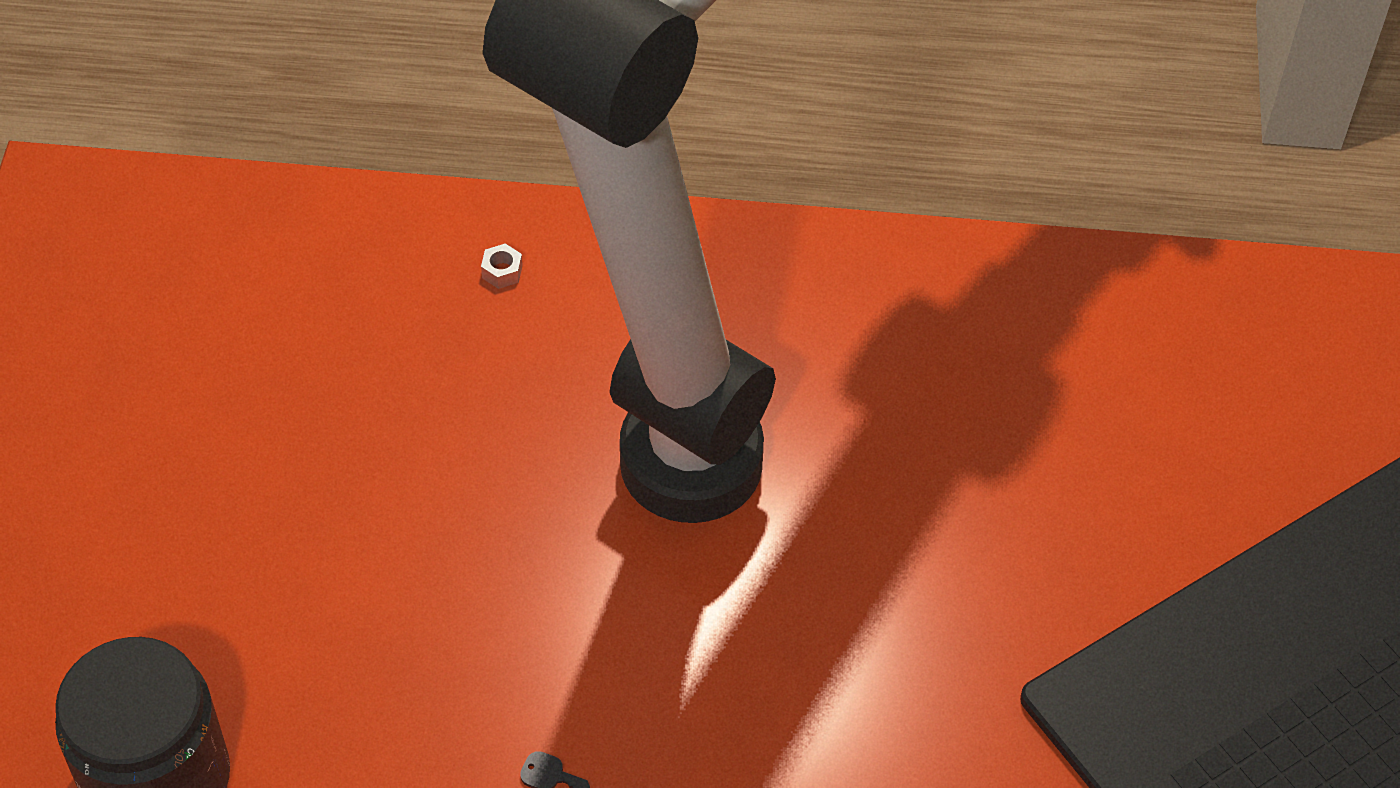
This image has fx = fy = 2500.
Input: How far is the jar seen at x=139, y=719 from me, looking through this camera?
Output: Approximately 1.41 metres.
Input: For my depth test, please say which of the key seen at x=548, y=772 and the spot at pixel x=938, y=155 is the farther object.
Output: The spot at pixel x=938, y=155.
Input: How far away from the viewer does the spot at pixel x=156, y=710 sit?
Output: Approximately 1.42 metres.
